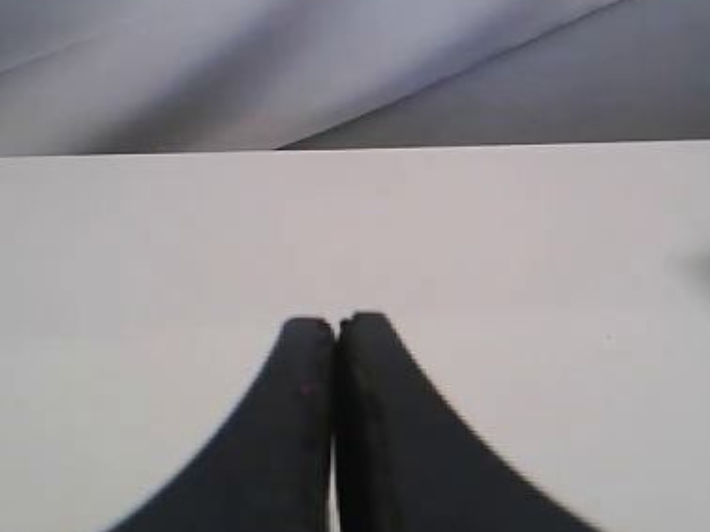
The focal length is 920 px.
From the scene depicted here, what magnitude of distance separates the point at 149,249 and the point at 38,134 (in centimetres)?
41.7

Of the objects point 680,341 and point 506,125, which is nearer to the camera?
point 680,341

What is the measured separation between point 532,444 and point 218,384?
151 mm

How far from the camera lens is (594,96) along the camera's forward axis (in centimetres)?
93.7

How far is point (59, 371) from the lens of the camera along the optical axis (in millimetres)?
472

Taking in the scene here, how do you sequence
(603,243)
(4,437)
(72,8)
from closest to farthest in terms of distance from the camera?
(4,437), (603,243), (72,8)

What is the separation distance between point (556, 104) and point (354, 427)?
2.909 feet

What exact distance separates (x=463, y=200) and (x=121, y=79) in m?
0.432

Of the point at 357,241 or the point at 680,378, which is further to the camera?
the point at 357,241

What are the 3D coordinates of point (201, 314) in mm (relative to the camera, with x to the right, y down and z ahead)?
(-84, 27, 512)

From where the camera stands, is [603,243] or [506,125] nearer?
[603,243]

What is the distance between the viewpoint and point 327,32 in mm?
887

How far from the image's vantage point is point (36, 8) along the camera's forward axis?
0.859 m

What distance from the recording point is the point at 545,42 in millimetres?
904

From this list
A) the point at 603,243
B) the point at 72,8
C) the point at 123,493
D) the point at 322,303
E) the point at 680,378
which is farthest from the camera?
the point at 72,8

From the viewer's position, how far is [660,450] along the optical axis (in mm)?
419

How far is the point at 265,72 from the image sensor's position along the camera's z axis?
0.903m

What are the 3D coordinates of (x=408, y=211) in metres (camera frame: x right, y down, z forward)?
(0.035, -0.036, 0.611)

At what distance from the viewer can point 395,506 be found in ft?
0.246

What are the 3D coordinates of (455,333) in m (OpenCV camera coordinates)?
(0.053, 0.035, 0.494)

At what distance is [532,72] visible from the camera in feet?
3.019

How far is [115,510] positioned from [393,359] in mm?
319

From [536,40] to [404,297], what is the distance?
0.474 meters
